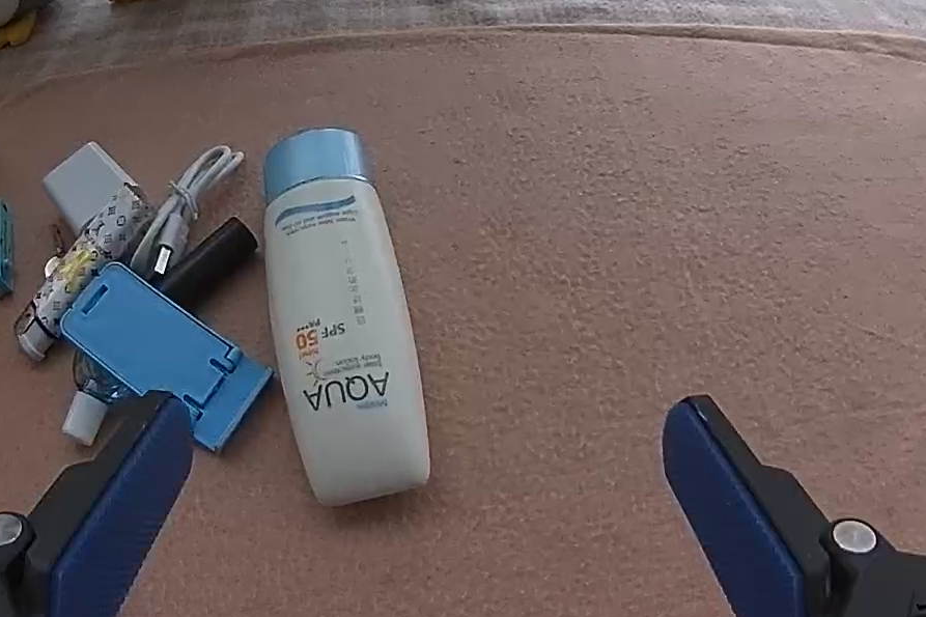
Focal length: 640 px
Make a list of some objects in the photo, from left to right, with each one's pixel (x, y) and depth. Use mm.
white power adapter: [86, 180], 258 mm
patterned cylindrical tube: [111, 233], 235 mm
black cylindrical tube: [188, 281], 234 mm
white sunscreen bottle: [343, 338], 202 mm

